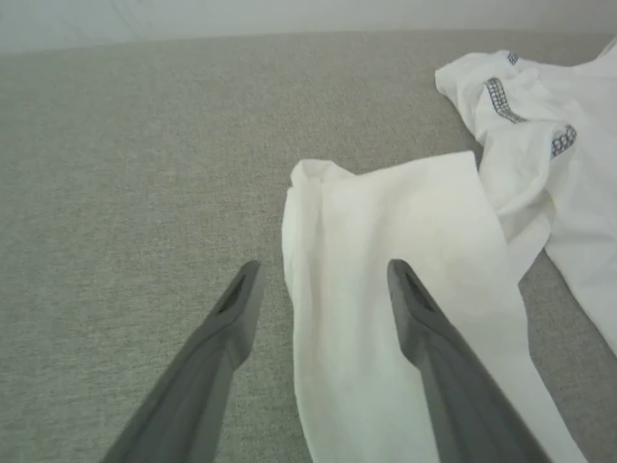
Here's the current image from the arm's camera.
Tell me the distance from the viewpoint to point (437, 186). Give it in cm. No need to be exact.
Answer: It's 14 cm away.
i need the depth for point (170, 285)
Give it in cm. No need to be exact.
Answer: Roughly 16 cm.
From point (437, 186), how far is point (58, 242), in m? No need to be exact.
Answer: roughly 0.20 m
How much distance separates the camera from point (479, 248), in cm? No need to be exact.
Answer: It's about 13 cm away.
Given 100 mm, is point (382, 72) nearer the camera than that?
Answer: No.
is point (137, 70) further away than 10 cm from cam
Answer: Yes.
